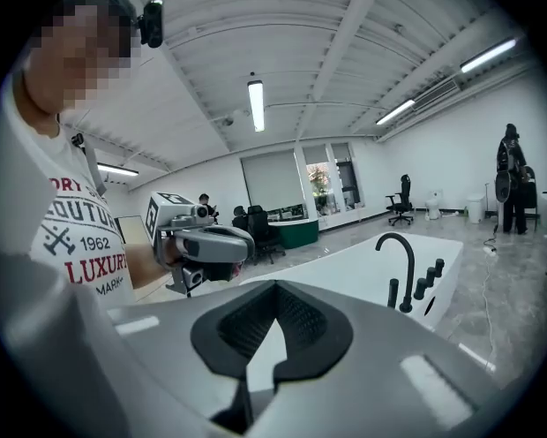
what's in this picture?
A gripper's-eye view of a white bathtub with a black faucet in a large room, with a person in a printed white T-shirt at the left.
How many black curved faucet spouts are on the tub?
There is one black curved spout.
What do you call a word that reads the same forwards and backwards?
It's called a palindrome.
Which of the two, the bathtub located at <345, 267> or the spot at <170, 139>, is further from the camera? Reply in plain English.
It would be the spot at <170, 139>.
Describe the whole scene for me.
A fisheye view looks past a gripper with black jaws into a bright room with white walls and a grey floor. A person in a white printed T-shirt stands at left near another gripper-like device, and a white bathtub with a black faucet sits on the right. Office chairs, a toilet and a few other items are farther back.
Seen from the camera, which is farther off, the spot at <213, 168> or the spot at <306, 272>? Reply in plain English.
The spot at <213, 168> is the farther one.
